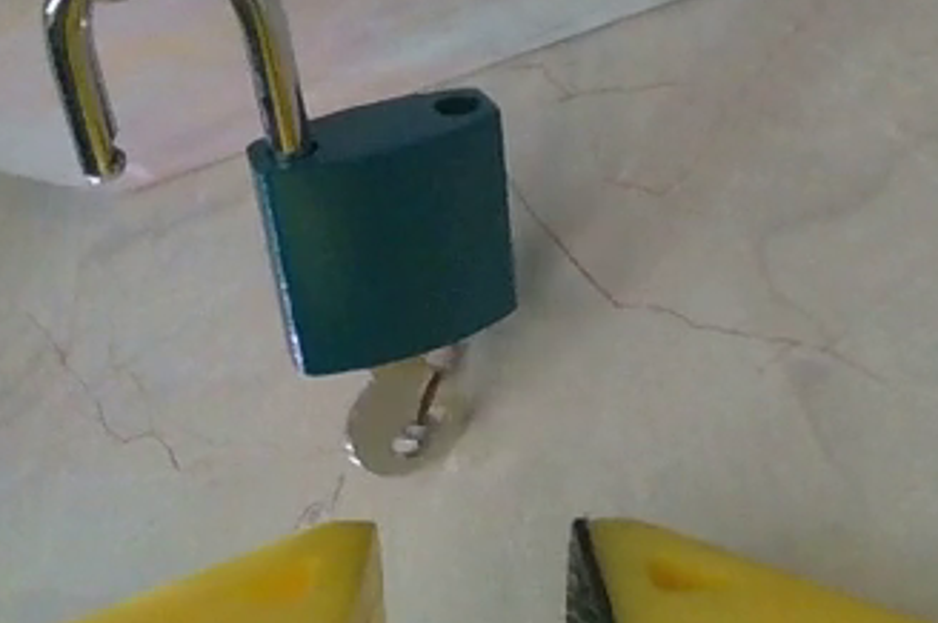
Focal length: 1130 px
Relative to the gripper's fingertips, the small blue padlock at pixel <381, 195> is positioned 0.9 cm to the left, 2.2 cm up and 2.6 cm forward.
